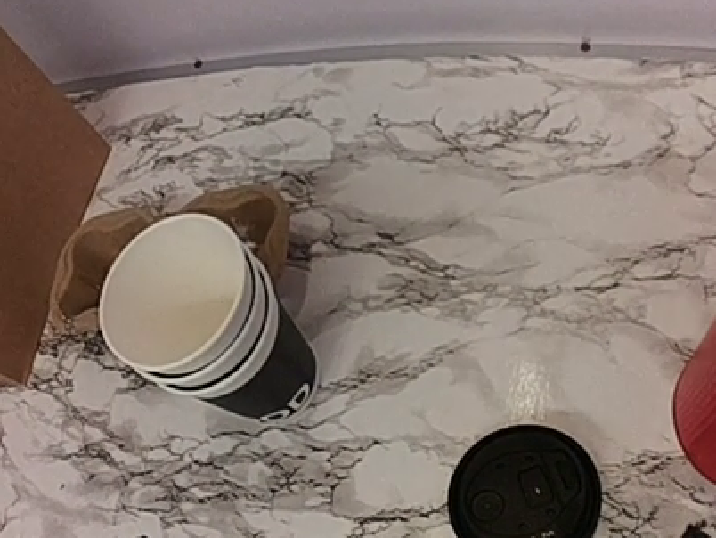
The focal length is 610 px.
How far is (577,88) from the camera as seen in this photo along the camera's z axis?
472 millimetres

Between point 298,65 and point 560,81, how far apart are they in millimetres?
252

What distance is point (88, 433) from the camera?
0.445 m

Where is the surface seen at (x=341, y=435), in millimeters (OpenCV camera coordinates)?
(-12, 108, 390)

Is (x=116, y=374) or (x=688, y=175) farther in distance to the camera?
(x=116, y=374)

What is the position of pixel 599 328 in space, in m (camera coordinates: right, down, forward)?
(0.155, 0.039, 0.374)

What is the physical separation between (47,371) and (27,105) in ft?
0.773

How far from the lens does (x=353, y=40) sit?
583mm

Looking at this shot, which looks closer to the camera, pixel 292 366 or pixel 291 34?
pixel 292 366

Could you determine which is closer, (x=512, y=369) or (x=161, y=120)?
(x=512, y=369)

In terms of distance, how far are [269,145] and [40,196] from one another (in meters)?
0.219

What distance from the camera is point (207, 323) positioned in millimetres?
321

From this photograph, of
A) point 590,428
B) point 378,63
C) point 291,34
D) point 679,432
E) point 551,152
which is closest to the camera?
point 679,432

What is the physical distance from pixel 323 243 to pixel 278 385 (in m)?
0.147

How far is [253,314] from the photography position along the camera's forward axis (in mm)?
302

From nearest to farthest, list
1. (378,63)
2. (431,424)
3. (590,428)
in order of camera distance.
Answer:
(590,428) → (431,424) → (378,63)

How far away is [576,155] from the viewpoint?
1.447 feet

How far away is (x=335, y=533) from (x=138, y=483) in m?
0.156

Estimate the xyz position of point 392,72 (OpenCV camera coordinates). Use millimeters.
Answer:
(30, -178, 538)

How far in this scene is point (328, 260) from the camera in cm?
45.8

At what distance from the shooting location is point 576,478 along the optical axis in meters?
0.308

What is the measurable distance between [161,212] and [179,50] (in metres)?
0.225

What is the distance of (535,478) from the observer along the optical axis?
31.9 centimetres
